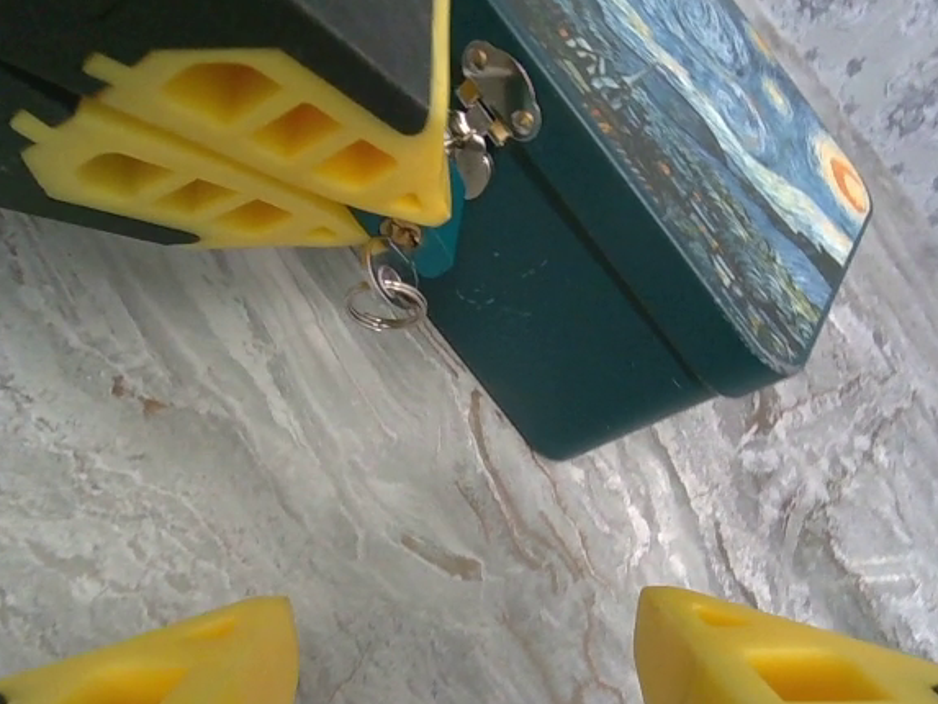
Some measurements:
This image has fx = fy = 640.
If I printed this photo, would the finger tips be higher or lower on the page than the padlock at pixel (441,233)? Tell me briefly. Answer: The finger tips are lower in the photo.
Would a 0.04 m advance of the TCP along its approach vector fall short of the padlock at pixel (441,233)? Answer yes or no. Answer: yes
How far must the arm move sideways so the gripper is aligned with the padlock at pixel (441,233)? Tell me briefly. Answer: Maybe 0.004 m left.
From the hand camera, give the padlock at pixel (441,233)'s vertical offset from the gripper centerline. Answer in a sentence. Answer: Nudge it 0.046 m up.
